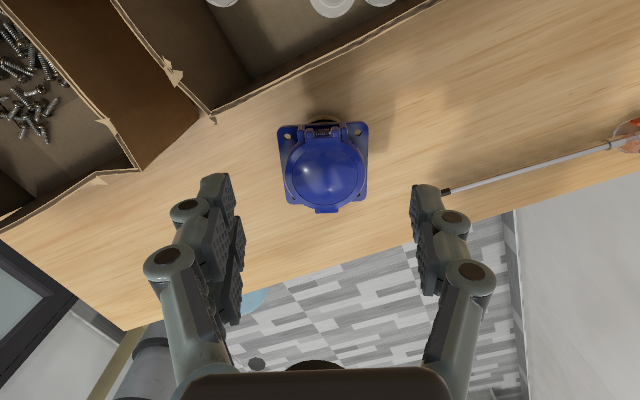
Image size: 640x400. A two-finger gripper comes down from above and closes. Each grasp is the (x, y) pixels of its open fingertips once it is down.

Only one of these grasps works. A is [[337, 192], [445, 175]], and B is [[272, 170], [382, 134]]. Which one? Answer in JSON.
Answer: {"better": "B", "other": "finger_hits_object"}

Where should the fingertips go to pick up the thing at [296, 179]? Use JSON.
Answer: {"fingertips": [[267, 159], [381, 155]]}

